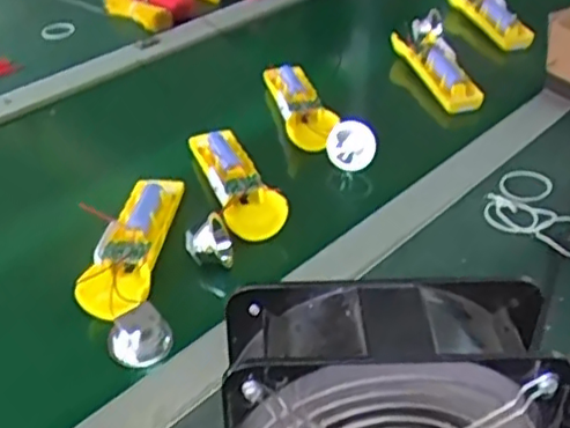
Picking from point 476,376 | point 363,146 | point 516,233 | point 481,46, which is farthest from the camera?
point 481,46

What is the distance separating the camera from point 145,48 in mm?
924

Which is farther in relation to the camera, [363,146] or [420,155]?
[420,155]

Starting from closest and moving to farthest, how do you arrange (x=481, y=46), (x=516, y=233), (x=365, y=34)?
(x=516, y=233) < (x=481, y=46) < (x=365, y=34)

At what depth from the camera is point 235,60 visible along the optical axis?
1112 millimetres

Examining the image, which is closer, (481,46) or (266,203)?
(266,203)

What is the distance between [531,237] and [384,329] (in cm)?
33.8

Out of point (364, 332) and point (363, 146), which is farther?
point (363, 146)

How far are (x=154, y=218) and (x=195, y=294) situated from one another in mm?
71

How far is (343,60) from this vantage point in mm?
1272

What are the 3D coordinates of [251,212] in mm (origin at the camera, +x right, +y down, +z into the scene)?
(-29, -2, 627)

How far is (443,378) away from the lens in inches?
11.72

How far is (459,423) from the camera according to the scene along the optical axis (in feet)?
1.029

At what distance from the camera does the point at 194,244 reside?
570 millimetres

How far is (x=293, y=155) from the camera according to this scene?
75.0cm

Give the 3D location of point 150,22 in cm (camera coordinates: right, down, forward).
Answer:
(-17.8, -25.4, 96.0)

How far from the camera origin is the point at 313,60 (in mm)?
1253

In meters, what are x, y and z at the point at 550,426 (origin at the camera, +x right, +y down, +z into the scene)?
(0.119, 0.095, 0.324)

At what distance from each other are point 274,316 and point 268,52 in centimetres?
89.4

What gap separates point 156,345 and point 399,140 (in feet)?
2.928

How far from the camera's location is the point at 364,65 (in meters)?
1.273

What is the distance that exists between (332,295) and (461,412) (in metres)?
0.075

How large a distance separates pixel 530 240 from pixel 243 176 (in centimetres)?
24.8
